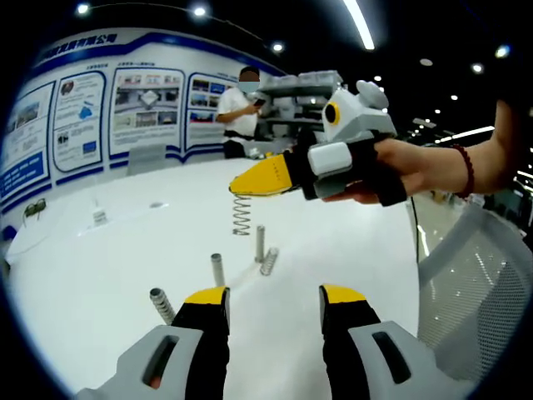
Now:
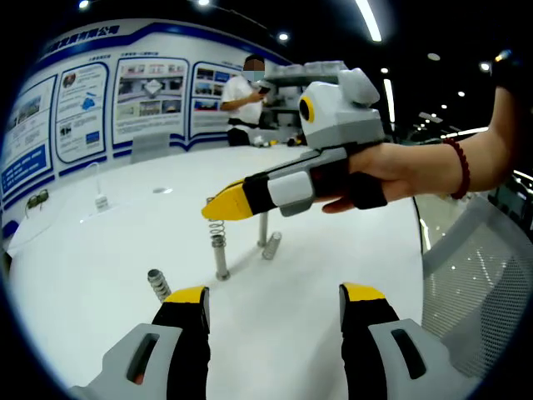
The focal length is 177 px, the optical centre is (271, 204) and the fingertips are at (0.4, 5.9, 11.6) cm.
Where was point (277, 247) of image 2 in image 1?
[275, 263]
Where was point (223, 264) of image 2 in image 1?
[222, 281]
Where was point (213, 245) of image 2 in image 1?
[212, 263]
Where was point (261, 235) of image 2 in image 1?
[258, 251]
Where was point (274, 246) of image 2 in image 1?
[271, 261]
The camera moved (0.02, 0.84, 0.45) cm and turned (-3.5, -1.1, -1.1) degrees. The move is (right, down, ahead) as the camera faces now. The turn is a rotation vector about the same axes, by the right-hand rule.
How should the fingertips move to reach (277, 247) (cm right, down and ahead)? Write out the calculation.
Same point in image 1: (275, 263)
Lens distortion: small
Without the rotation = (275, 263) rotated by (3.5, 1.1, 1.1) degrees = (277, 251)
Disparity in y = 251 - 247 = 4 px, too small to triangulate
Depth by eye ~ 25.4 cm
Right of the camera ~ 1.0 cm
Down from the camera ~ 6.4 cm
From the fingertips = (right, down, depth) - fingertips = (1.0, 6.4, 25.4) - (0.4, 5.9, 11.6) = (0.6, 0.5, 13.8) cm
Would closing now pinch that exact spot? no
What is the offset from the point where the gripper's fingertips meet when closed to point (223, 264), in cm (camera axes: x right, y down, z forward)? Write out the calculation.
Same point in image 1: (222, 281)
Lens distortion: small
Without the rotation = (222, 281) rotated by (3.5, 1.1, 1.1) degrees = (225, 267)
Disparity in y = 267 - 264 = 3 px, too small to triangulate
Depth by eye ~ 18.3 cm
Right of the camera ~ -5.3 cm
Down from the camera ~ 6.7 cm
From the fingertips = (right, down, depth) - fingertips = (-5.3, 6.7, 18.3) - (0.4, 5.9, 11.6) = (-5.7, 0.8, 6.7) cm
Would closing now pinch that exact spot? no
